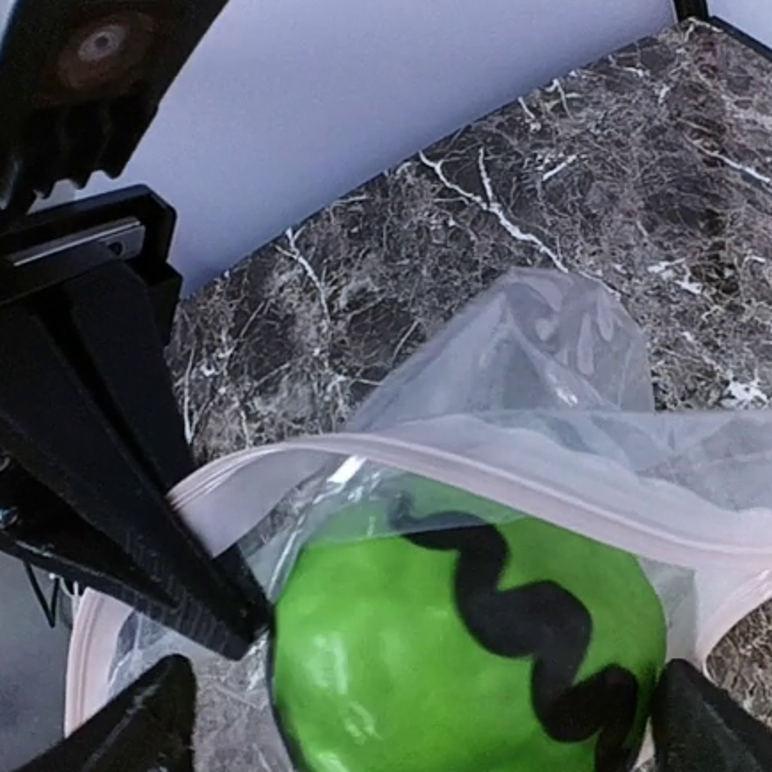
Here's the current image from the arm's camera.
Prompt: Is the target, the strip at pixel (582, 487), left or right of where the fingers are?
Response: right

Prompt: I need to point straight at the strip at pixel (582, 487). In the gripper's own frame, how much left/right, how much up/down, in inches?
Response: 1.0 to the right / 1.2 up

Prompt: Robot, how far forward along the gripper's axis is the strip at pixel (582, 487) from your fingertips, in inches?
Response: 0.8

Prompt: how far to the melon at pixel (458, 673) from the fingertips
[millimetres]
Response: 17

